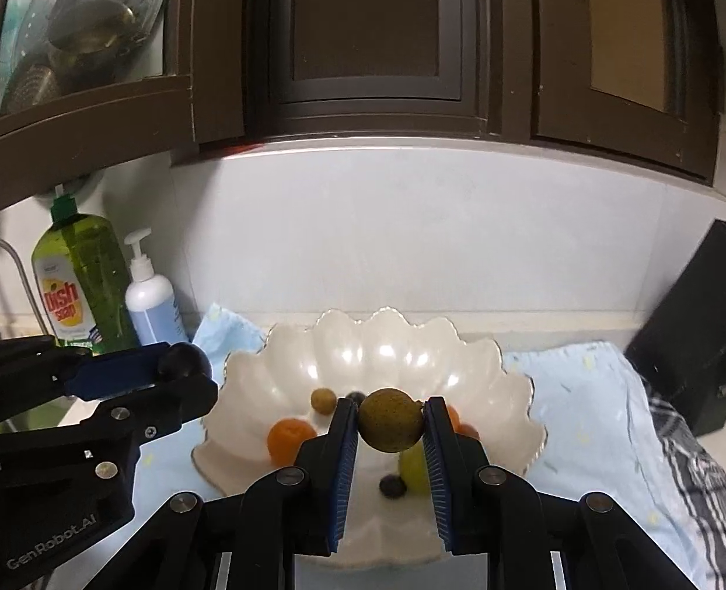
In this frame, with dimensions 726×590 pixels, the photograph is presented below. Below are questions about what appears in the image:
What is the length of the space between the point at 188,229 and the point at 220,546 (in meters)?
0.39

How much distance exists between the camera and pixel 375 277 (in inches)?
15.78

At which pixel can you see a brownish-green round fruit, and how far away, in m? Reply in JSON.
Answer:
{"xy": [390, 418], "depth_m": 0.110}

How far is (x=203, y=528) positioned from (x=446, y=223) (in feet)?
1.16

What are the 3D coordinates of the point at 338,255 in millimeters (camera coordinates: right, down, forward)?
(-27, -42, 390)

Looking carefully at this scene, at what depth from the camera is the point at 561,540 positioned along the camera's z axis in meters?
0.06

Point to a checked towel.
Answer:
(700, 493)

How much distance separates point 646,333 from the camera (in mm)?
355

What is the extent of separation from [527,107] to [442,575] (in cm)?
47.9

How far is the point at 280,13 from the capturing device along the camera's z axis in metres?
0.38

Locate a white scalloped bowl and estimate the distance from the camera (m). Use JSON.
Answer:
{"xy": [384, 344], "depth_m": 0.392}

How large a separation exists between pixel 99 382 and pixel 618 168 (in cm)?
50.1

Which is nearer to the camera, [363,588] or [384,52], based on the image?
[363,588]

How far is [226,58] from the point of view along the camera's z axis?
29.2 centimetres

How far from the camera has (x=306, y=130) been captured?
43.4 cm

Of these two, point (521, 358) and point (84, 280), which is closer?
point (84, 280)

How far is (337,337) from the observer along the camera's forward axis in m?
0.39

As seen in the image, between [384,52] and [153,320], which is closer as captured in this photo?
[153,320]

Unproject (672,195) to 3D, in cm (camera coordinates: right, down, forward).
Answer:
(39.1, -13.4, 32.1)

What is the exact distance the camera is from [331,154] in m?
0.34
